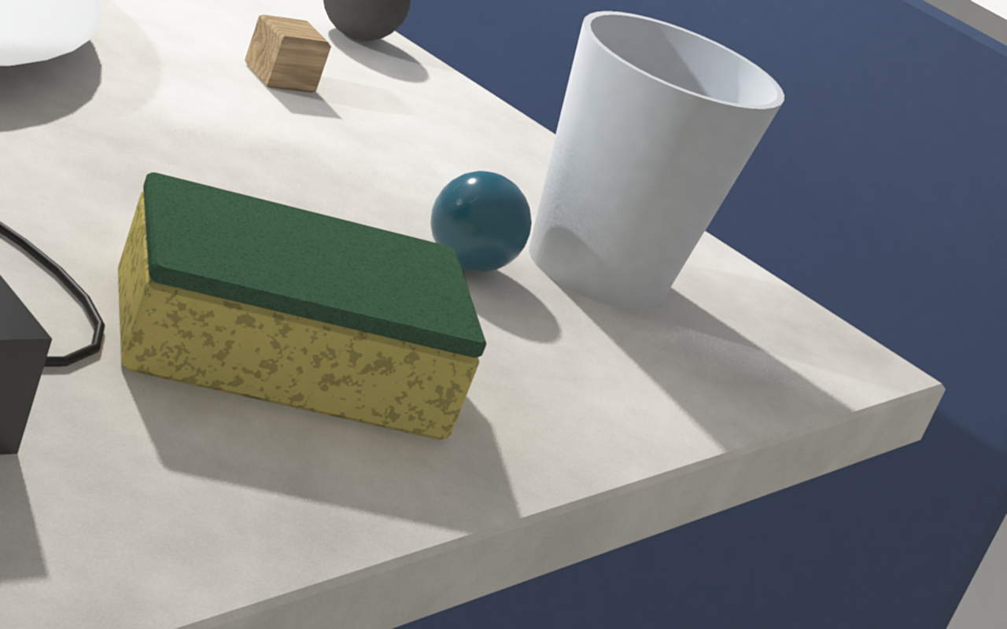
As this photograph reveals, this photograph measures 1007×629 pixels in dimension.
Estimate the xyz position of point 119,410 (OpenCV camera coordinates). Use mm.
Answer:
(-119, 30, 680)

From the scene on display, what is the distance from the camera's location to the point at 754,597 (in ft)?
3.756

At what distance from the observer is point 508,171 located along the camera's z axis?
38.70 inches

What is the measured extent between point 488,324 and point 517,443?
3.49 inches

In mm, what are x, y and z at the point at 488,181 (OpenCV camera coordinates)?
(-6, -52, 852)

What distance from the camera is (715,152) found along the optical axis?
2.804ft

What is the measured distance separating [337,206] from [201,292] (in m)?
0.193

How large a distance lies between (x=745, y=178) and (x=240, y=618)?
1.859ft

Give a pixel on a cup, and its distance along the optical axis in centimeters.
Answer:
[644,156], 85.3 centimeters

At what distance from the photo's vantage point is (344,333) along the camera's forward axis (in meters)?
0.709

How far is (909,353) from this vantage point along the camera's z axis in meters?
1.072

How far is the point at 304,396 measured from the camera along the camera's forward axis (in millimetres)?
717

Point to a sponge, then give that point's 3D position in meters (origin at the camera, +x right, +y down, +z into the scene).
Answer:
[296, 308], at (-0.066, -0.002, 0.701)

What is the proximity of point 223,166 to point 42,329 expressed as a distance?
0.851 feet

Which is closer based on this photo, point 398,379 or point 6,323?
point 6,323

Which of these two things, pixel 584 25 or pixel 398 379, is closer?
pixel 398 379

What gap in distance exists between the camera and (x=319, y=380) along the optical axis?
715 mm

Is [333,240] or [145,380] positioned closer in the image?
[145,380]

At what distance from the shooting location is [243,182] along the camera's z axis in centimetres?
86.9
